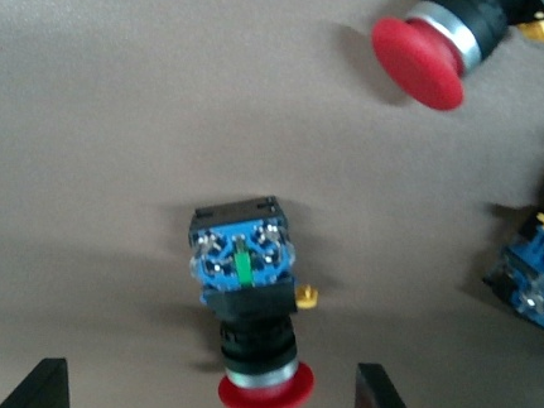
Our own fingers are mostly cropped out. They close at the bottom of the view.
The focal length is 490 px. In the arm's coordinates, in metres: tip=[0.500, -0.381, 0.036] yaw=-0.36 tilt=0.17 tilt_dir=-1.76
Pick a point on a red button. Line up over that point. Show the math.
Red button: pixel (251, 305)
Where the gripper would land: (216, 323)
Offset right in the image ≈ 0.015 m
Offset up in the image ≈ 0.024 m
Image right, in the arm's axes = (cos(yaw), sin(yaw)) = (cos(-0.36), sin(-0.36)) = (0.936, -0.352)
Image up, in the arm's axes = (-sin(yaw), cos(yaw)) = (0.352, 0.936)
Move = offset right × image right + offset up × image up = 0.015 × (0.936, -0.352) + 0.024 × (0.352, 0.936) = (0.022, 0.017) m
New position = tip + move = (0.500, -0.381) + (0.022, 0.017) = (0.522, -0.364) m
Distance to move = √(0.022² + 0.017²) = 0.028 m
Already lined up (within 0.02 m)? 0.028 ≥ 0.02, so no
